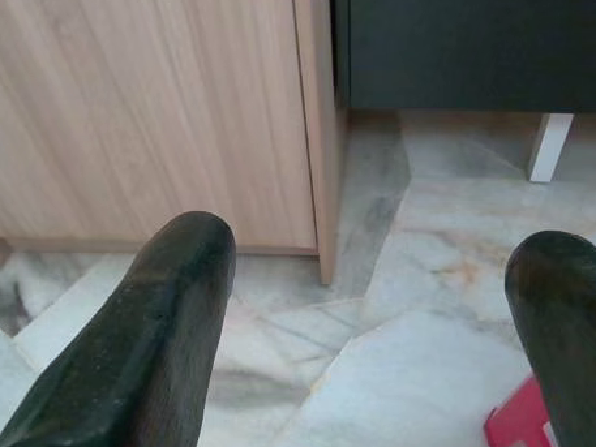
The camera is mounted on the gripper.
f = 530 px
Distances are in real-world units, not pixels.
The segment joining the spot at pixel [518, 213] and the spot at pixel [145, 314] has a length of 962 mm.
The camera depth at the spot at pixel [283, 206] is 731 mm.
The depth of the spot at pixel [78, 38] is 576 mm.
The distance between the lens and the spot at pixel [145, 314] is 69 mm.
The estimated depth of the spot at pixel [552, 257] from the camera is 86 mm.
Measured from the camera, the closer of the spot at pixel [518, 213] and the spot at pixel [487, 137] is the spot at pixel [518, 213].
